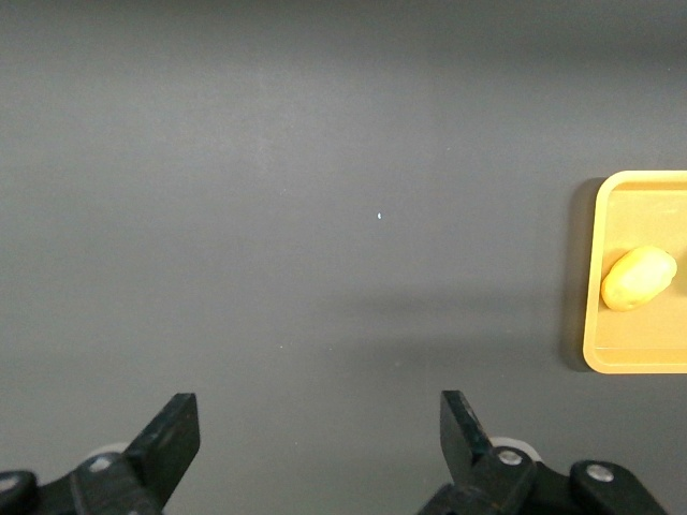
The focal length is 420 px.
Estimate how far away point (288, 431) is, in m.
0.59
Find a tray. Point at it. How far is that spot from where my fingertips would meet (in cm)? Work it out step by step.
Where the fingertips would meet: pixel (320, 419), depth ≈ 16.4 cm
Tray: pixel (640, 204), depth ≈ 53.7 cm
Ahead = object depth − fingertip depth = 53.7 − 16.4 = 37.3 cm
Right of the fingertips ≈ 39.3 cm
Down from the fingertips ≈ -13.7 cm
Straight-line distance = √(ahead² + right² + down²) = √(37.3² + 39.3² + (-13.7)²) = 55.9 cm
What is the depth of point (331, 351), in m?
0.57
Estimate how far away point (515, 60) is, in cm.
51.5
